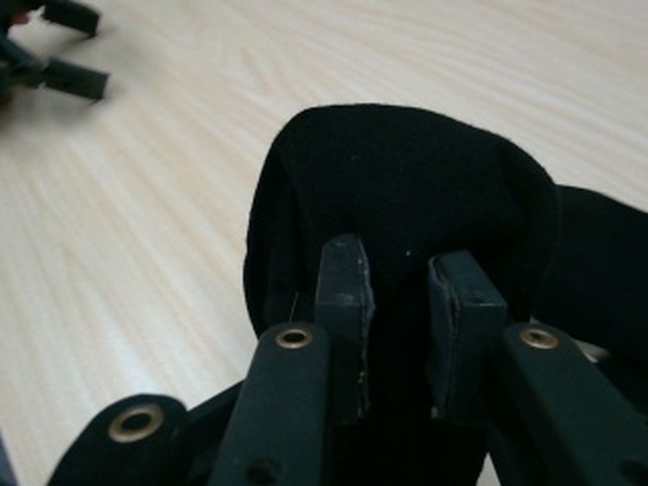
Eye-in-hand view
Input: Quick one: depth of the cloth seen at column 410, row 173?
a) 2.4 in
b) 4.0 in
Output: b
Input: Depth to pixel column 642, row 278, please.
a) 8.0 in
b) 15.1 in
Output: a
Input: I'm wondering how far the cloth seen at column 410, row 173 is from pixel column 642, row 278.
a) 2.0 in
b) 6.7 in
c) 3.7 in
Output: b
Input: What's the 3D distance pixel column 19, row 120 to pixel column 300, row 63?
a) 18.9 in
b) 39.8 in
c) 9.0 in
d) 4.3 in
Output: c
